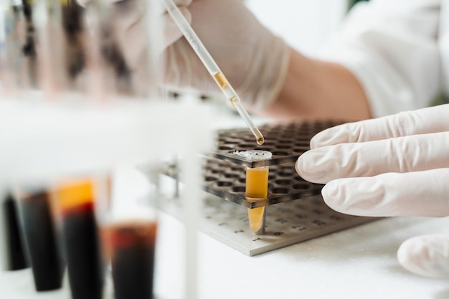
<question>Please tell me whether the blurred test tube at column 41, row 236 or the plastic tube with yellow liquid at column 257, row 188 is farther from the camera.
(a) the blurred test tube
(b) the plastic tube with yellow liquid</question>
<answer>b</answer>
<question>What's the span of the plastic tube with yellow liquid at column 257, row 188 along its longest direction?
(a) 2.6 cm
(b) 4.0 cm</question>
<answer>b</answer>
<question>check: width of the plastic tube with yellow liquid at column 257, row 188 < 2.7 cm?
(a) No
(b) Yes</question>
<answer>b</answer>
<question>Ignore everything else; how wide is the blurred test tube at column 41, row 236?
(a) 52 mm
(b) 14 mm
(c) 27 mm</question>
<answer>b</answer>
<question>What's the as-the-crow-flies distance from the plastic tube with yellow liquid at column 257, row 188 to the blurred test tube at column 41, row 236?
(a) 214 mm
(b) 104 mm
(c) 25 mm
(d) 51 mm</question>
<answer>b</answer>
